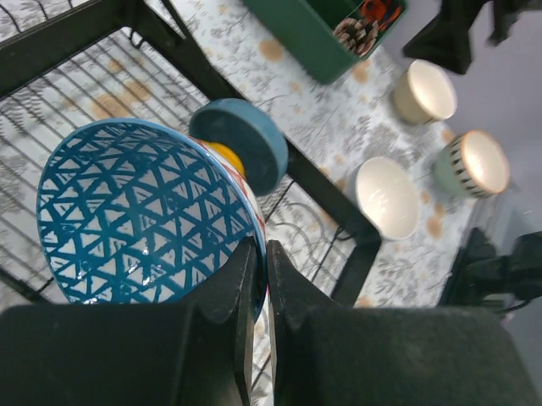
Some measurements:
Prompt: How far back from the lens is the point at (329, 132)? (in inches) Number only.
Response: 20.5

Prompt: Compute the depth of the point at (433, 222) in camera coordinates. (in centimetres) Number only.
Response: 57.8

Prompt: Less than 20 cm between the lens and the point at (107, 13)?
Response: nope

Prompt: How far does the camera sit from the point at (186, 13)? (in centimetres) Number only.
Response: 45.7

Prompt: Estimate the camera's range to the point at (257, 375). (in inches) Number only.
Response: 14.4

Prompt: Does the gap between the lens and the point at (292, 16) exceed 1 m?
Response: nope

